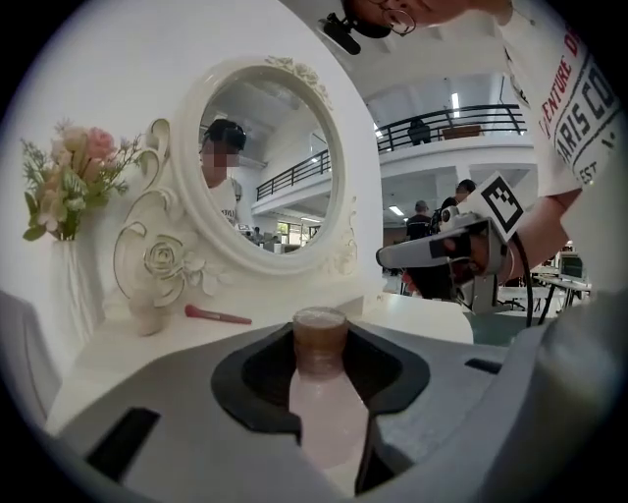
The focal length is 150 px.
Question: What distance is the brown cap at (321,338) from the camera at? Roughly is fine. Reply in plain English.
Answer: It's about 8 cm away.

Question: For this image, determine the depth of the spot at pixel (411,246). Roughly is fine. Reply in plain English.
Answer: Its depth is about 15 cm.

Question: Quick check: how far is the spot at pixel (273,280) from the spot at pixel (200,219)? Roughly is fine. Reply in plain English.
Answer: 19 cm

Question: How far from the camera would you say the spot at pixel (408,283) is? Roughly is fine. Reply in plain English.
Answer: It's about 18 cm away.

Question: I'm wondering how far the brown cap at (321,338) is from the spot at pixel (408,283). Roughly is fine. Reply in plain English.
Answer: It's about 16 cm.

